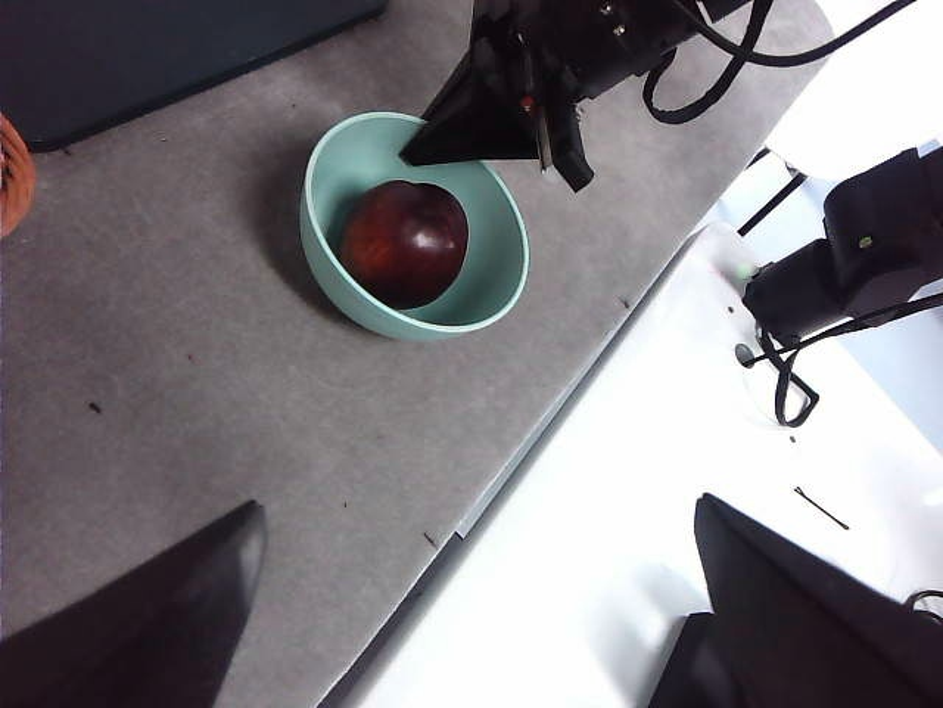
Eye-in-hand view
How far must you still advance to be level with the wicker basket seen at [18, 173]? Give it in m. Around 0.135 meters forward.
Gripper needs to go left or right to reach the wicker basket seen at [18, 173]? Left, that's it.
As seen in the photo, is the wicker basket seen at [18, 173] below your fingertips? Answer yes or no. No.
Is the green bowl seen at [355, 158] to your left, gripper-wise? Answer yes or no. Yes
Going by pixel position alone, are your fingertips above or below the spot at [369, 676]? The fingertips appear above the spot at [369, 676] in the photo.
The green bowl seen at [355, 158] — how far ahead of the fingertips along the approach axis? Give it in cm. Roughly 25.7 centimeters.
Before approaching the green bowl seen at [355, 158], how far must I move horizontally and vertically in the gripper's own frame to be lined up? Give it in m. Move the gripper 0.067 meters left and 0.045 meters up.
